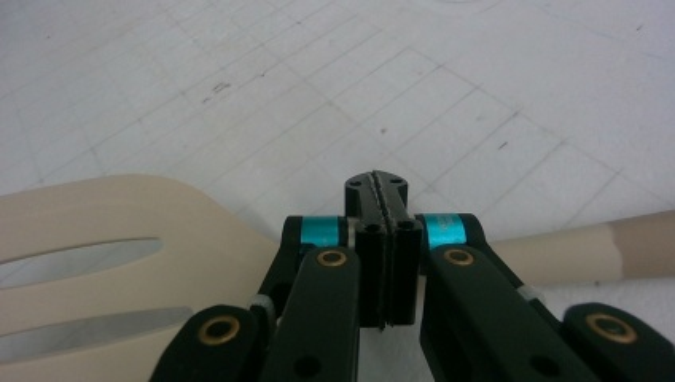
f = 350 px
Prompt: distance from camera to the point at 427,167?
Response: Approximately 12 cm.

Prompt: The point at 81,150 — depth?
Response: Approximately 16 cm.

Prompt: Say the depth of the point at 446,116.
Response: Approximately 13 cm.

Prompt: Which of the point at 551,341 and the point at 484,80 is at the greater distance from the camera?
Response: The point at 484,80.

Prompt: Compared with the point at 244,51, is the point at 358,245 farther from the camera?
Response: Nope.

